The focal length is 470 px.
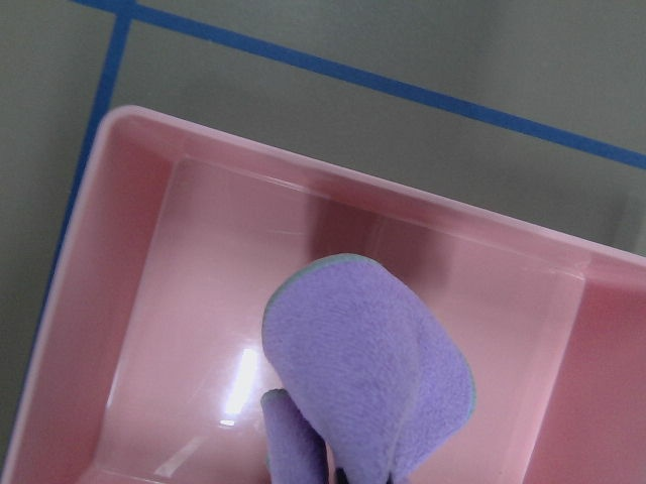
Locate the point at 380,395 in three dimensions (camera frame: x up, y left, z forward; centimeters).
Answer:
(-5.2, -1.9, 15.6)

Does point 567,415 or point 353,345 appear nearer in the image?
point 353,345

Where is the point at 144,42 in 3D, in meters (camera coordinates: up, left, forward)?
(0.130, 0.118, 0.306)

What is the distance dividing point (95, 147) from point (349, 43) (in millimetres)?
185

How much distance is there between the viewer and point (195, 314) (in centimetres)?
31.8

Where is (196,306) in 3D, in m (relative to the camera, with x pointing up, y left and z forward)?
(-0.045, 0.087, 0.317)

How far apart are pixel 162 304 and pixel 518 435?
0.272 meters

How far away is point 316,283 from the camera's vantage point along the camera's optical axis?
18.3 cm

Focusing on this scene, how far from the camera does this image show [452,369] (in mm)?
184

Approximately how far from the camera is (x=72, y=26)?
0.989ft

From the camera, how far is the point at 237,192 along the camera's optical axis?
314 mm

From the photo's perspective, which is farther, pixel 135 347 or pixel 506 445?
pixel 506 445

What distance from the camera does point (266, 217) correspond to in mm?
317

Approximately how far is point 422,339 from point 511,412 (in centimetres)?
20.5

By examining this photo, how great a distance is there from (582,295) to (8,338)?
400 mm

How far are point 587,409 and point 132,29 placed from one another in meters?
0.393

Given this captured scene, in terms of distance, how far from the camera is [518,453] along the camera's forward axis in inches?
13.51

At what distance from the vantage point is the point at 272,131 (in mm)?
315

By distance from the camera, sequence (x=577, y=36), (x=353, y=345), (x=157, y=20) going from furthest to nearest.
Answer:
(x=577, y=36) > (x=157, y=20) > (x=353, y=345)

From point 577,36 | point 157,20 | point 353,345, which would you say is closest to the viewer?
point 353,345

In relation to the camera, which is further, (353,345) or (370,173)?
(370,173)

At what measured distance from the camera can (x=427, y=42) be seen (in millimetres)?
320

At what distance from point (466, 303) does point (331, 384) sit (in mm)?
198
